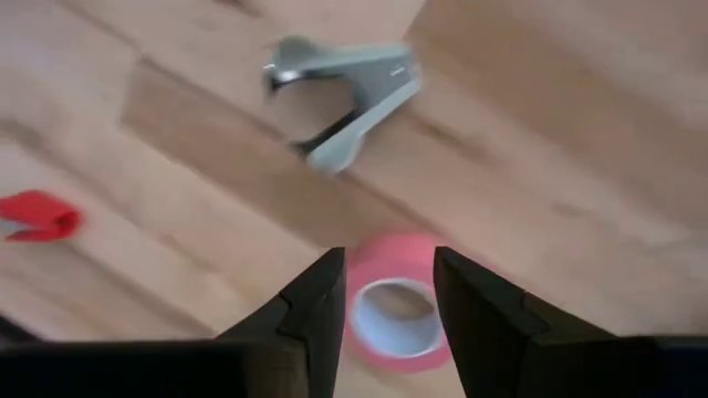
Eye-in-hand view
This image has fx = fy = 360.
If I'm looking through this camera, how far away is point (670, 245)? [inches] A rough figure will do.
6 in.
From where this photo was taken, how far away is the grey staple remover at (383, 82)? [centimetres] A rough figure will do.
15 cm.
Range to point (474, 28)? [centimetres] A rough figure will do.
14 cm.
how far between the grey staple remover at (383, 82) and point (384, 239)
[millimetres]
72 mm.
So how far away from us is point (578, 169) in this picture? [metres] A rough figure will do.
0.15 m.
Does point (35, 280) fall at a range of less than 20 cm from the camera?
No.
